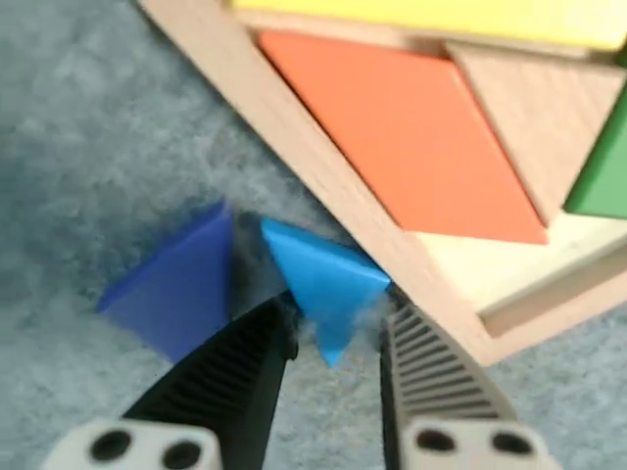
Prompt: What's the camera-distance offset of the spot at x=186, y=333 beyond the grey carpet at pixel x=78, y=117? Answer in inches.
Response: Roughly 0.9 in farther from the camera.

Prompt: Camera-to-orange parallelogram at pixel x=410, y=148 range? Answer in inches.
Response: Estimated at 3.5 in.

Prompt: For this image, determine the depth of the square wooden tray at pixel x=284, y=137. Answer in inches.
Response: I'd estimate 3.5 in.

